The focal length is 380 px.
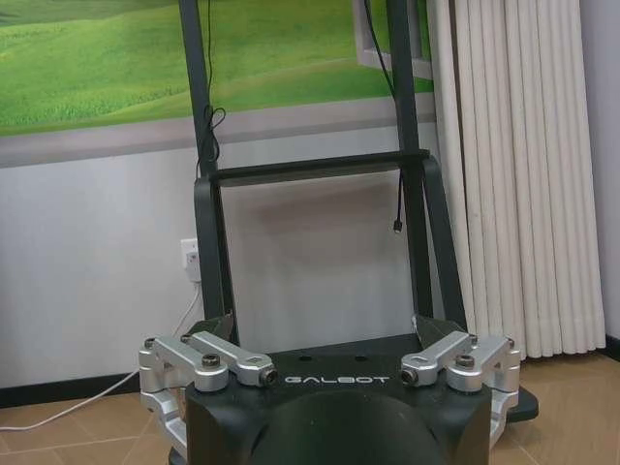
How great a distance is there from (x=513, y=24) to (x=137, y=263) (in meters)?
1.170

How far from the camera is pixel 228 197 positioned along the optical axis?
1.071 meters

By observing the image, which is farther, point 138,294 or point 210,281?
point 138,294

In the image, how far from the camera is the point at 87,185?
3.447 ft

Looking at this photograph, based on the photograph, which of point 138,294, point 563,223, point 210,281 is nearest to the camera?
point 210,281

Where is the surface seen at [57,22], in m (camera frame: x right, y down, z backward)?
(-0.665, -0.574, -1.011)

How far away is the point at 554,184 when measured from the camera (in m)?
0.953

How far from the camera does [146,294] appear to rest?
108.5 cm

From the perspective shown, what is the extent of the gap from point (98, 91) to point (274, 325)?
2.684 ft

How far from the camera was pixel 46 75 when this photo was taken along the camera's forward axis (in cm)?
102.1

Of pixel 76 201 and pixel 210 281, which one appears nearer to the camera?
pixel 210 281

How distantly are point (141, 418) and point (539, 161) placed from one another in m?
1.198

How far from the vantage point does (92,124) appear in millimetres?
1037

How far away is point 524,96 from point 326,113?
1.648ft

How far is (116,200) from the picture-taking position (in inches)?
41.65

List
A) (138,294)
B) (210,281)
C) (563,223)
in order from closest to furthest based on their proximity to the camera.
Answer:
(210,281) → (563,223) → (138,294)

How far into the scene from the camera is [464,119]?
3.078 ft

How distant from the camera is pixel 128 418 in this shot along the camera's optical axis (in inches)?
37.99

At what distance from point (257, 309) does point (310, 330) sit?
16.8 centimetres

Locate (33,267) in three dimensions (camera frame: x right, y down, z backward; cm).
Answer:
(-76.8, 9.1, -106.3)

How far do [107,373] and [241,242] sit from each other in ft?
1.811

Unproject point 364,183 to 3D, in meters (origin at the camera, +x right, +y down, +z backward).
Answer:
(0.170, -0.150, -1.085)
